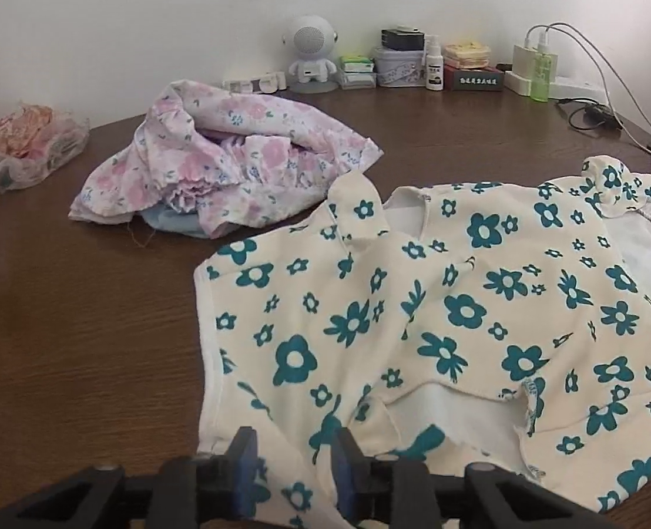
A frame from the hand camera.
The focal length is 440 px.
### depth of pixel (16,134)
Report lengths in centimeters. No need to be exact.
~52cm

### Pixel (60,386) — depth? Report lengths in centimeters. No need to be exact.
~24cm

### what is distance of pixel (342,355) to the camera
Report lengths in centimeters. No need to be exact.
~23cm

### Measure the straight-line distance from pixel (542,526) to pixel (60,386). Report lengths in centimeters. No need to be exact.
~28cm

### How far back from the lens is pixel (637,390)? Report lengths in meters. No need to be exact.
~0.20m

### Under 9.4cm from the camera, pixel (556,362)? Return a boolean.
False

